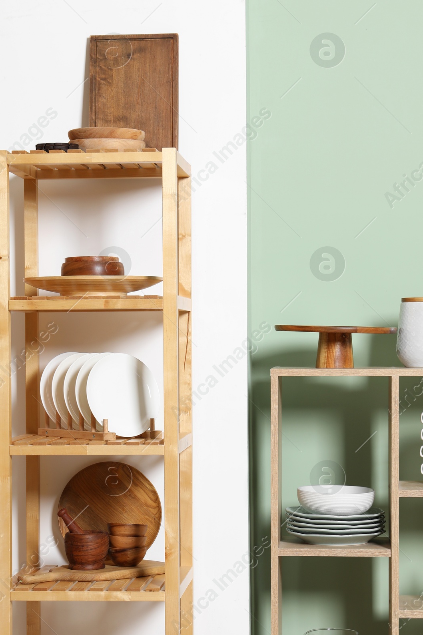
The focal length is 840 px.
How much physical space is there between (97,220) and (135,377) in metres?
0.50

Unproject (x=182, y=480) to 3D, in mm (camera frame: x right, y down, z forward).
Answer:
(-79, 443, 2257)

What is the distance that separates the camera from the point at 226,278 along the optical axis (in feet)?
7.71

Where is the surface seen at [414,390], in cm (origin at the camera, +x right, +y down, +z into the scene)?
(61, 22, 250)

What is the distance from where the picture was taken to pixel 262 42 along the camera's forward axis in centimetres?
260

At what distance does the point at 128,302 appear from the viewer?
202cm

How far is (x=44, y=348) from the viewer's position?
7.82 feet

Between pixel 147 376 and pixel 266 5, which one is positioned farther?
pixel 266 5

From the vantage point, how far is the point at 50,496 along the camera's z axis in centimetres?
235

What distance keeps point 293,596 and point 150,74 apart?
1576 millimetres

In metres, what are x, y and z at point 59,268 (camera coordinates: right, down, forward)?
(-0.43, -0.14, 2.40)

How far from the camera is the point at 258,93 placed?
260 cm

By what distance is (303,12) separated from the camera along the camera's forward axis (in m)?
2.59

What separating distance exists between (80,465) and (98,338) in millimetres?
362

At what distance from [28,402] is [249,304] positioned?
0.72 meters

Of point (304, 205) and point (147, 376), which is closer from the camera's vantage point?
point (147, 376)

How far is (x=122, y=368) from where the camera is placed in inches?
84.5

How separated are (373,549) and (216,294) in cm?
82

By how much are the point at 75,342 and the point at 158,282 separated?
423mm

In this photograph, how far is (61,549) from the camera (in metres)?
2.34
